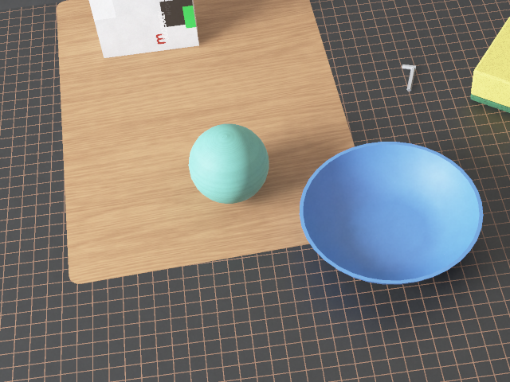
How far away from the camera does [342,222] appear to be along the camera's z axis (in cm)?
83.6

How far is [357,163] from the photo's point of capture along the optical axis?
33.51 inches

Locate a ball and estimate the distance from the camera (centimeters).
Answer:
(229, 163), 81.3 centimeters

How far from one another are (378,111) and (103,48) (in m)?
0.28

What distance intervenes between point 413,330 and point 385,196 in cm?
13.2

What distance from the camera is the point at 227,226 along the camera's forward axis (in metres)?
0.85

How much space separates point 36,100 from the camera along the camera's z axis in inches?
38.03

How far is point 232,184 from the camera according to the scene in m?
0.82

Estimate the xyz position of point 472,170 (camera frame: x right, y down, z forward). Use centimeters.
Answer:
(19.0, -1.8, 86.7)

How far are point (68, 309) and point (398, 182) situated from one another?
0.30m

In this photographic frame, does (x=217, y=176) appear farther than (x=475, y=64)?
No

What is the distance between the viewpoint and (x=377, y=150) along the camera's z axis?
0.85 metres

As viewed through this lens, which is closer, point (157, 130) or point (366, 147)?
point (366, 147)

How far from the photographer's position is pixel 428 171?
0.84 meters

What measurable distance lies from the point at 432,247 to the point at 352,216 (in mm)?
73

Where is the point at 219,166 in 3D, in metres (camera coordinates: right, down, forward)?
(-0.029, -0.020, 0.814)

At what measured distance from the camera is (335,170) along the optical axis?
0.84 m

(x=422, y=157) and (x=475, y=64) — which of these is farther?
(x=475, y=64)
